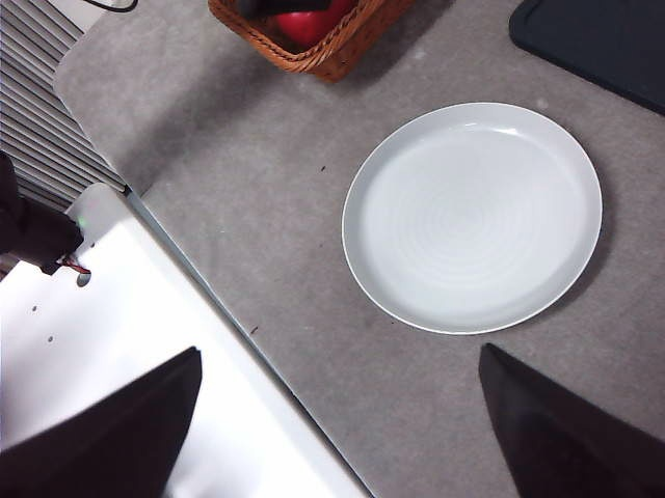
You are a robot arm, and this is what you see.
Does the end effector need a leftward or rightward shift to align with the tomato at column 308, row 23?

Left

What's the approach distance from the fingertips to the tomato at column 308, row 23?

38.3 cm

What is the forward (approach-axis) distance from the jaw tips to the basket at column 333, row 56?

35.0 cm

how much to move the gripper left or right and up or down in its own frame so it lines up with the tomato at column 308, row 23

Left by 3.1 cm, then up by 10.9 cm

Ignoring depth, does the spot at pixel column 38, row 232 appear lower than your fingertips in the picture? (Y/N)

N

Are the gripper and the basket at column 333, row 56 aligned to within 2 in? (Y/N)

N

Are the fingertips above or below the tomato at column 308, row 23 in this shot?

Below

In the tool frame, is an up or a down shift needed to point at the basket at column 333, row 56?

Up

